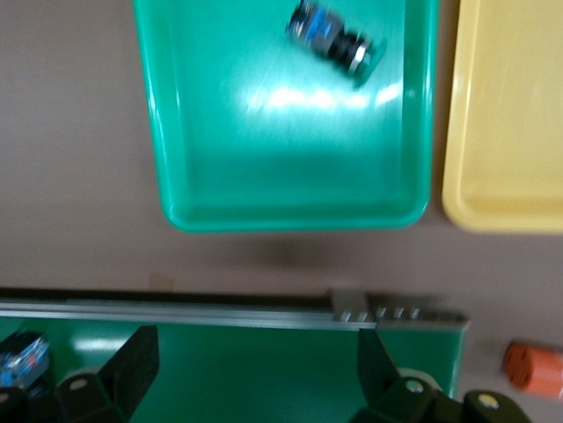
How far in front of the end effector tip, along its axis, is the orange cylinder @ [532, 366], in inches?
6

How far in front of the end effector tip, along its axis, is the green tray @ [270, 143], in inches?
7

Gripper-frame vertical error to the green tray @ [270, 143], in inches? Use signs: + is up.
4

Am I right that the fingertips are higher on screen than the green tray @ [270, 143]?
no

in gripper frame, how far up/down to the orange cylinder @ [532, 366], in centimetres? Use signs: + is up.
-11

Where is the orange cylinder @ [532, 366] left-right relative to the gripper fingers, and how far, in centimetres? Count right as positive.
25

